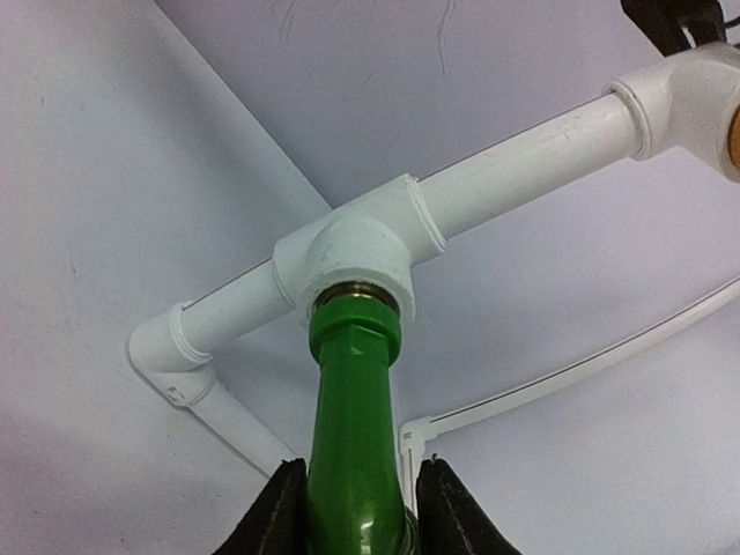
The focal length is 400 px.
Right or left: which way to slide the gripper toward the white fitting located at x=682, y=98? right
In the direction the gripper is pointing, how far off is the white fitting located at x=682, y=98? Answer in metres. 0.055 metres
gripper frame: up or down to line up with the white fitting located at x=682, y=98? up
